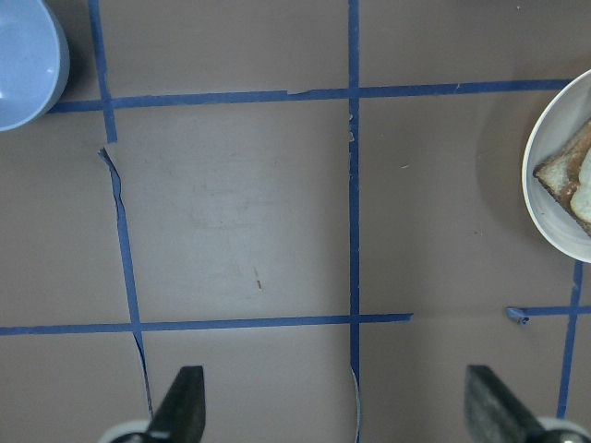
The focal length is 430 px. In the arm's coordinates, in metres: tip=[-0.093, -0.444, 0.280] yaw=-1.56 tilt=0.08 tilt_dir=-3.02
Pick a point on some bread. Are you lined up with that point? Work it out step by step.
Bread: at (565, 174)
Spot straight below the gripper: (309, 225)
Error right in the image ≈ 0.248 m
Error up in the image ≈ 0.050 m
Image right, in the arm's axes = (cos(yaw), sin(yaw)) = (cos(-1.56), sin(-1.56)) = (0.011, -1.000)
Image up, in the arm's axes = (-sin(yaw), cos(yaw)) = (1.000, 0.011)
Move = error right * image right + error up * image up = 0.248 * (0.011, -1.000) + 0.050 * (1.000, 0.011) = (0.053, -0.247) m
New position = tip + move = (-0.093, -0.444) + (0.053, -0.247) = (-0.040, -0.691) m
Length of the move = sqrt(0.053^2 + (-0.247)^2) = 0.253 m
Lined up (within 0.02 m)? 0.253 >= 0.02, so no
